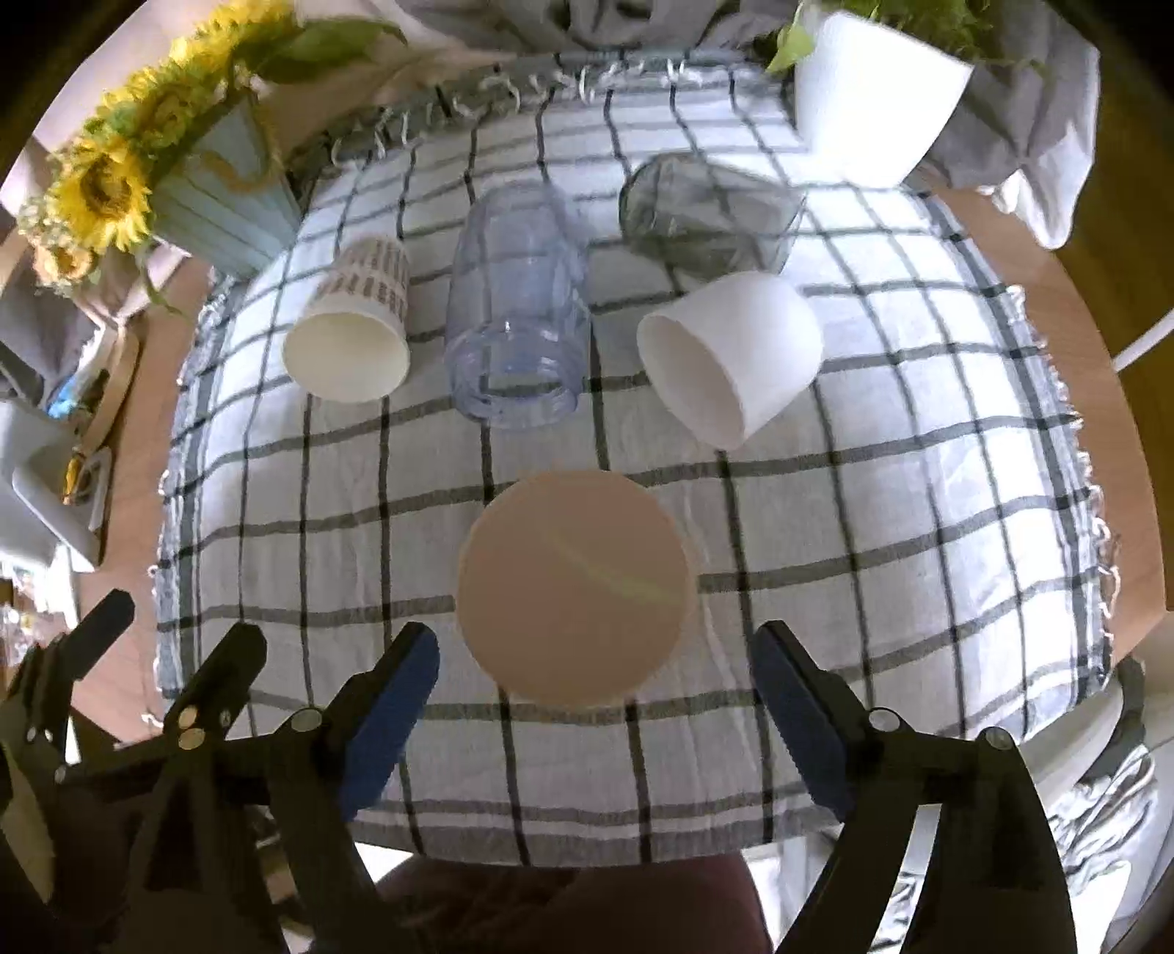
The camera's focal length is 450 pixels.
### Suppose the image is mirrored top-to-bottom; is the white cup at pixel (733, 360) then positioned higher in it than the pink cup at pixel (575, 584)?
No.

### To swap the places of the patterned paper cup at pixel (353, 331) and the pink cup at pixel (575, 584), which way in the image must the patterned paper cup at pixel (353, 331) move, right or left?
Right.

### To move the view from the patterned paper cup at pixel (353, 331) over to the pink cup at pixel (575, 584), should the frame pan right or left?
Right.

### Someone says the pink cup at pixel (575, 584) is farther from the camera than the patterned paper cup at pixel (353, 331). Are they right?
No.

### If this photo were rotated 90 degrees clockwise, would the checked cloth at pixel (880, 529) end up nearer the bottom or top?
Bottom.

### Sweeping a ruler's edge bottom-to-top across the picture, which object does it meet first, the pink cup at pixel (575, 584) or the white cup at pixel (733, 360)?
The pink cup.

